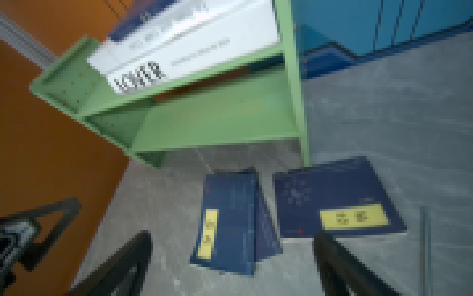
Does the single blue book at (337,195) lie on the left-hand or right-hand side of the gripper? right
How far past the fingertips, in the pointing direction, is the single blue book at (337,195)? 17.0 cm
